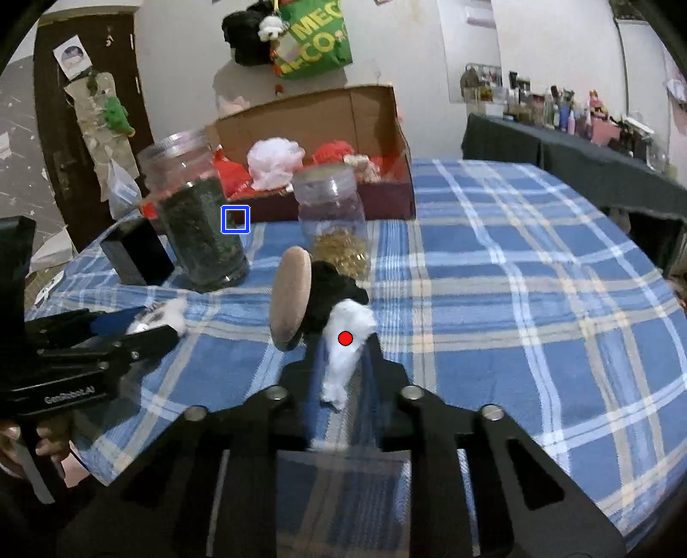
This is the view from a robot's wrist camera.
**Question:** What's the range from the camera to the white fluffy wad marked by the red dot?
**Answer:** 4.5 inches.

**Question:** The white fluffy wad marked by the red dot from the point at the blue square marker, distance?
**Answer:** 8.4 inches.

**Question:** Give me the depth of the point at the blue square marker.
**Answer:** 10.6 inches.

